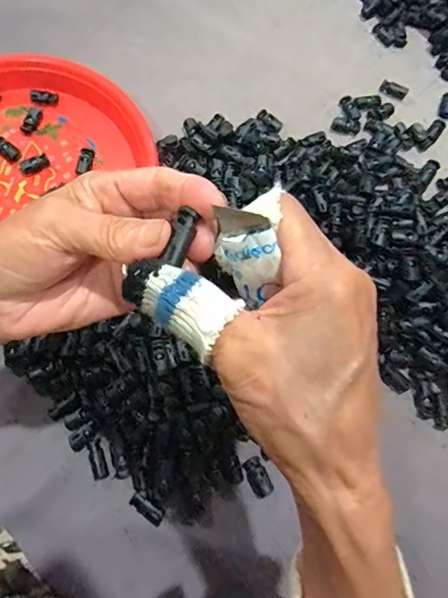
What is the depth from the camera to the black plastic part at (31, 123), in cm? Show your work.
Edges: (38, 108), (25, 134)
True size parallel to the image plane ≈ 2.9 cm
Size in the image = √((38 - 25)² + (134 - 108)²) = 29 px
Focal length ≈ 450 px
Depth = focal length × true size / size in the image = 450 × 2.9 / 29 = 45.0 cm
